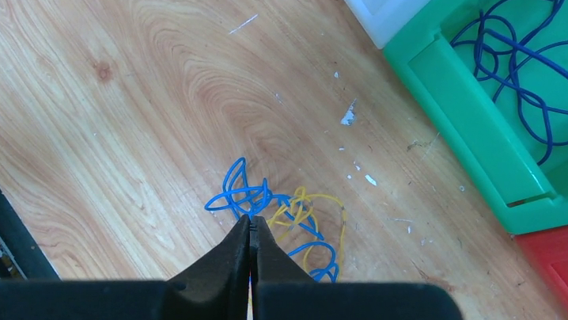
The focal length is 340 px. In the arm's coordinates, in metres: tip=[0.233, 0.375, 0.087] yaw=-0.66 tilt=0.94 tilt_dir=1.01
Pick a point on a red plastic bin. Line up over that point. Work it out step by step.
Red plastic bin: pixel (564, 250)
Where the gripper would land: (271, 216)
Error right in the image ≈ 0.144 m
Error up in the image ≈ -0.012 m
Image right, in the arm's axes = (cos(yaw), sin(yaw)) = (cos(-0.66), sin(-0.66)) = (0.790, -0.613)
Image up, in the arm's axes = (-sin(yaw), cos(yaw)) = (0.613, 0.790)
Move = error right × image right + error up × image up = 0.144 × (0.790, -0.613) + (-0.012) × (0.613, 0.790) = (0.106, -0.098) m
Goal = tip + move = (0.233, 0.375) + (0.106, -0.098) = (0.339, 0.277) m
Distance to move = √(0.106² + (-0.098)²) = 0.144 m
Lined up before moving (within 0.02 m)? 0.144 ≥ 0.02, so no
